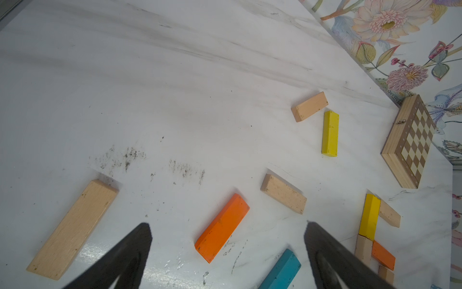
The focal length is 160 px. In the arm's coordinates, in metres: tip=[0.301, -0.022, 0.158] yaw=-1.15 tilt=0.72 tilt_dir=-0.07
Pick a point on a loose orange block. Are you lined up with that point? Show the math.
Loose orange block: pixel (223, 228)
Spot straight below the gripper: (189, 194)
Gap right in the picture: about 0.046 m
Gap up in the picture: about -0.044 m
Picture right, in the arm's axes = (cos(yaw), sin(yaw)) = (cos(-1.15), sin(-1.15)) = (0.408, -0.913)
Picture up, in the arm's axes = (-sin(yaw), cos(yaw)) = (0.913, 0.408)
Move = gap right * picture right + gap up * picture up = 0.046 * (0.408, -0.913) + (-0.044) * (0.913, 0.408) = (-0.021, -0.060) m
Goal = tip + move = (0.301, -0.022) + (-0.021, -0.060) = (0.280, -0.082) m
Length of the move = sqrt((-0.021)^2 + (-0.060)^2) = 0.064 m
Lined up (within 0.02 m)? 0.064 >= 0.02, so no
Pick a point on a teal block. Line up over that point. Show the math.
Teal block: pixel (280, 271)
Spot straight below the gripper: (189, 194)
Gap right in the picture: about 0.144 m
Gap up in the picture: about -0.116 m
Picture right, in the arm's axes = (cos(yaw), sin(yaw)) = (cos(-1.15), sin(-1.15)) = (0.408, -0.913)
Picture up, in the arm's axes = (-sin(yaw), cos(yaw)) = (0.913, 0.408)
Move = gap right * picture right + gap up * picture up = 0.144 * (0.408, -0.913) + (-0.116) * (0.913, 0.408) = (-0.047, -0.179) m
Goal = tip + move = (0.301, -0.022) + (-0.047, -0.179) = (0.254, -0.201) m
Length of the move = sqrt((-0.047)^2 + (-0.179)^2) = 0.185 m
Lined up before moving (within 0.02 m)? 0.185 >= 0.02, so no
